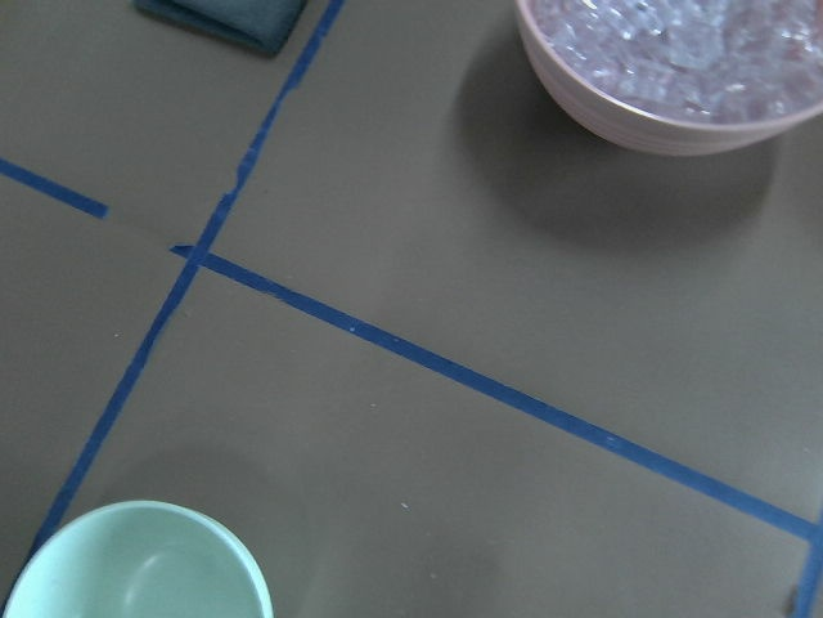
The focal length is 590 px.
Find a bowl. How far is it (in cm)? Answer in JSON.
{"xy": [142, 559], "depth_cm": 33.7}
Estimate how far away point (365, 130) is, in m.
0.395
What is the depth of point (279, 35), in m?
0.409
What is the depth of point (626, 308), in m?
0.358
